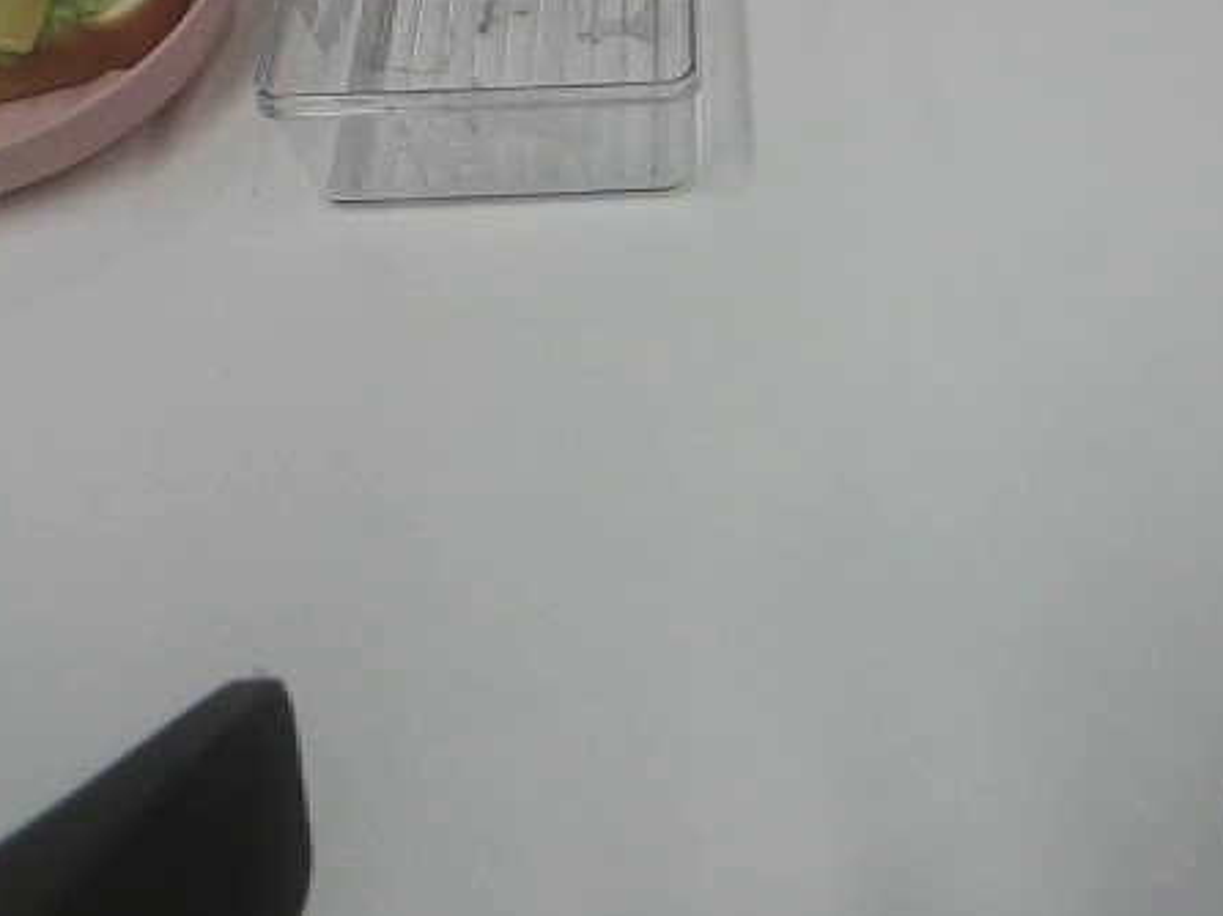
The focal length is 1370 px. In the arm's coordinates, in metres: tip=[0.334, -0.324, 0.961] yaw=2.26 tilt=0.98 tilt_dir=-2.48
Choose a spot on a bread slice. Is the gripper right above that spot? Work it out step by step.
Bread slice: at (138, 17)
Spot straight below the gripper: below the picture
Error right in the picture: about -0.194 m
Error up in the picture: about 0.335 m
Picture right, in the arm's axes = (cos(yaw), sin(yaw)) = (cos(2.26), sin(2.26)) = (-0.636, 0.772)
Picture up, in the arm's axes = (-sin(yaw), cos(yaw)) = (-0.772, -0.636)
Move = error right * picture right + error up * picture up = -0.194 * (-0.636, 0.772) + 0.335 * (-0.772, -0.636) = (-0.135, -0.363) m
New position = tip + move = (0.334, -0.324) + (-0.135, -0.363) = (0.199, -0.687) m
Distance to move = sqrt((-0.135)^2 + (-0.363)^2) = 0.387 m
Lined up (within 0.02 m)? 0.387 >= 0.02, so no
